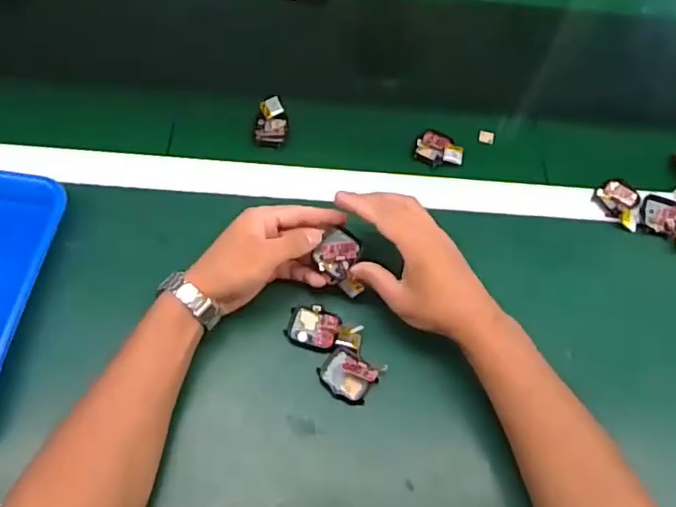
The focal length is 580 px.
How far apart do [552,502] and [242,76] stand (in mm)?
659

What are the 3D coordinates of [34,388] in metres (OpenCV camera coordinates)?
(-0.268, 0.120, 0.511)

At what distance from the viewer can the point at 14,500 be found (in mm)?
386

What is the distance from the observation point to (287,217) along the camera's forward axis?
503mm

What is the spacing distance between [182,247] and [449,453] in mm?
315

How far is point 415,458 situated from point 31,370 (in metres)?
0.34

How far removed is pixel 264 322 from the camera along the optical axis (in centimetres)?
51.4

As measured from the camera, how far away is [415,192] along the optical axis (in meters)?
0.65

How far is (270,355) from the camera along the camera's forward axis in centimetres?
49.9

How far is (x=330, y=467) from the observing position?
1.526 feet

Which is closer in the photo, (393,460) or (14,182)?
(393,460)

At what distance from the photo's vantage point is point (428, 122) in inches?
25.13

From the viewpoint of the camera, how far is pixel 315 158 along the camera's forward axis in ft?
2.06

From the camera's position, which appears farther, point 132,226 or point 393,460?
point 132,226

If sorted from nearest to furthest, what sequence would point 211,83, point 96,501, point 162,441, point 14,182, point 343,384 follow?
point 96,501
point 162,441
point 343,384
point 14,182
point 211,83

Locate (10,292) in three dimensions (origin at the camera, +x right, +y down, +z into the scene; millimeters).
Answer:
(-282, 33, 497)

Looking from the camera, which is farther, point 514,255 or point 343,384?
point 514,255

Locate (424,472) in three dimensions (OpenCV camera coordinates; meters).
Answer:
(0.071, 0.178, 0.468)

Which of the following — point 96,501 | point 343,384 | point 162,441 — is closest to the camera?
point 96,501

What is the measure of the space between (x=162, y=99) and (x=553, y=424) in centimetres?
63.8

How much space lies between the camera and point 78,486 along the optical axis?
15.67 inches

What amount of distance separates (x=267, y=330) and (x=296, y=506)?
0.478ft

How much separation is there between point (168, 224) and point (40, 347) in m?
0.16
